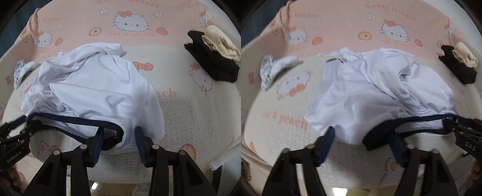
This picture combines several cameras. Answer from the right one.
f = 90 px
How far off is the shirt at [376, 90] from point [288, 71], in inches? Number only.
12.8

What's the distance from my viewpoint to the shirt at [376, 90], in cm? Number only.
15.1

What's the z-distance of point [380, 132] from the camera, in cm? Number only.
10.8

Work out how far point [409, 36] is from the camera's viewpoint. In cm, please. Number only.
40.1

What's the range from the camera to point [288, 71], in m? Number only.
0.254

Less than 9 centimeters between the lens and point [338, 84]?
no

